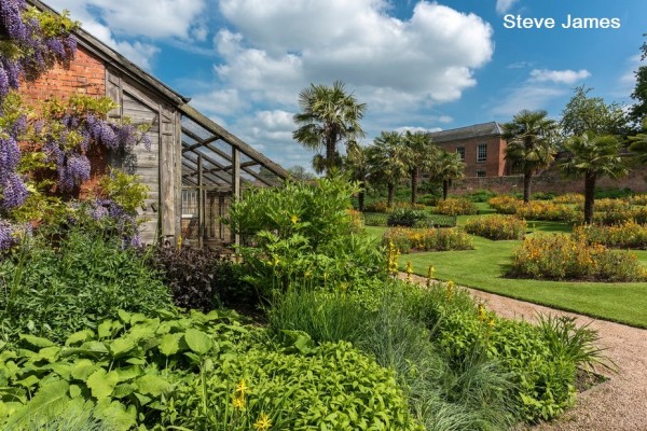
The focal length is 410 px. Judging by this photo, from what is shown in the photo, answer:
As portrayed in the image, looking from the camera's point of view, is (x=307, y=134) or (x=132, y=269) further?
(x=307, y=134)

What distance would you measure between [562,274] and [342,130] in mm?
14834

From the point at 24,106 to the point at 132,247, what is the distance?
12.3 feet

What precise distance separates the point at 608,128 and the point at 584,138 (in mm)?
31180

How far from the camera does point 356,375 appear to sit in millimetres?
2617

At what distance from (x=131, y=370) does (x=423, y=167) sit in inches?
1365

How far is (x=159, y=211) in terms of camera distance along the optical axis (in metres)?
7.63

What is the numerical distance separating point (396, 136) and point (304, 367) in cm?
3164

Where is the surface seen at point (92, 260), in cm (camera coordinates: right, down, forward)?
(-235, 45, 414)

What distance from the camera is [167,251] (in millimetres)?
5562

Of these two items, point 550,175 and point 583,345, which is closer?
point 583,345

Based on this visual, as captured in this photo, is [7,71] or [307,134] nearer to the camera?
[7,71]

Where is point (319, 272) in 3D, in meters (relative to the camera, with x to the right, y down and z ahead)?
(-0.05, 0.68, 4.88)

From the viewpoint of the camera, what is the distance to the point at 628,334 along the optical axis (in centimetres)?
563

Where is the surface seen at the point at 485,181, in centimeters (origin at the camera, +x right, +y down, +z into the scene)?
(1518, -318, 3822)

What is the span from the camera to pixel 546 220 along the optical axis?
74.9ft

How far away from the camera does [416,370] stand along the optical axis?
3.22 m

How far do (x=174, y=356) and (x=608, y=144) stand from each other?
67.7 feet

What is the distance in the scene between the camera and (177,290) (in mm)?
4914

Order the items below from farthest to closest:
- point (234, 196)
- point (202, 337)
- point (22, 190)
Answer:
point (234, 196) → point (22, 190) → point (202, 337)

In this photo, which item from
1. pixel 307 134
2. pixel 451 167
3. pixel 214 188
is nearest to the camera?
pixel 214 188

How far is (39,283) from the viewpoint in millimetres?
3598

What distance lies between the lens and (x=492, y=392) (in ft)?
10.9
